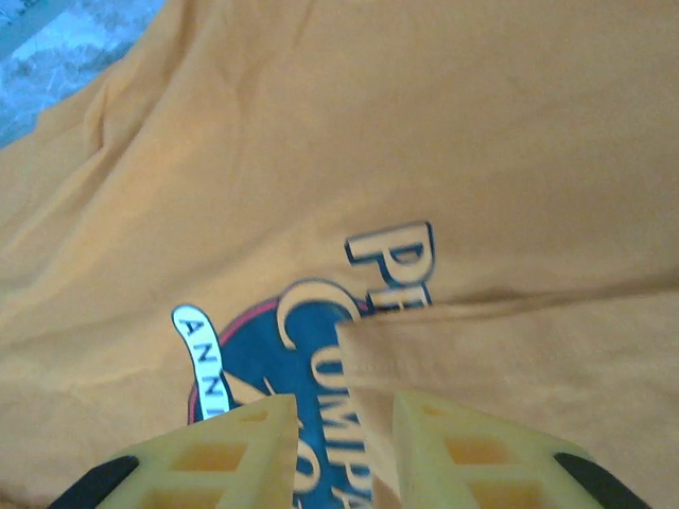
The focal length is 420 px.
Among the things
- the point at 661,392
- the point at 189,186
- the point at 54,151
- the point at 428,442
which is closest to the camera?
the point at 428,442

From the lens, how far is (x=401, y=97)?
0.508 feet

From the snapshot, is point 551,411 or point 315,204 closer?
point 551,411

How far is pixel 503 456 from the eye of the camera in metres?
0.07

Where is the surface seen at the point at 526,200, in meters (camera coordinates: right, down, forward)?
(0.062, -0.018, 0.138)

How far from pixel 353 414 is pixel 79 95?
0.23 meters

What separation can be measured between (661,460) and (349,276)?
0.12 m

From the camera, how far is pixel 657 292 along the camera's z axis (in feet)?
0.40

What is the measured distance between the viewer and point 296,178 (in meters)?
0.18

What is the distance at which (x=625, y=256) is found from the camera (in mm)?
126

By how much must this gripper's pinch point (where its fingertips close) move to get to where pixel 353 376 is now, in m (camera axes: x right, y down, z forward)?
(0.004, 0.014, 0.075)

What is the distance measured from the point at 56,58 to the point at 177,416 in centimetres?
22.2

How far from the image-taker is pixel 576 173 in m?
0.13

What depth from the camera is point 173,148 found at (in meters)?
0.21

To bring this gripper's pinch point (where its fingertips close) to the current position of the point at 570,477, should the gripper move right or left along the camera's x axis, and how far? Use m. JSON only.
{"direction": "right", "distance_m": 0.031}

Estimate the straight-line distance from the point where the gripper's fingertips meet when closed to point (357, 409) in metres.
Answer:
0.08

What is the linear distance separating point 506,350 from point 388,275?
0.05 meters

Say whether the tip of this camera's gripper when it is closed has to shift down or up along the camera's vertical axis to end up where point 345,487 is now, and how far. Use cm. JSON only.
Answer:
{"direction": "down", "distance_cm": 6.2}

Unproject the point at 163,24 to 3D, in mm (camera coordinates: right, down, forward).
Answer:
(-89, -116, 207)

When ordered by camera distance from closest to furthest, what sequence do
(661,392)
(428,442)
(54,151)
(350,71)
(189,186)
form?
(428,442) < (661,392) < (350,71) < (189,186) < (54,151)

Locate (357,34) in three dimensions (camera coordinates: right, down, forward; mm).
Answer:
(6, -87, 161)

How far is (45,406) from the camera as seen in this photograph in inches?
10.59

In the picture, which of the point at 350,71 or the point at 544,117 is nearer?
the point at 544,117

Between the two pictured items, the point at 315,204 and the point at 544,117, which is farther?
the point at 315,204

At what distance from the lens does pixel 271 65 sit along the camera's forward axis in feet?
0.59

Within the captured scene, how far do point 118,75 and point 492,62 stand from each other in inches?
7.65

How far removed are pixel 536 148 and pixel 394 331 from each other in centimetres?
8.2
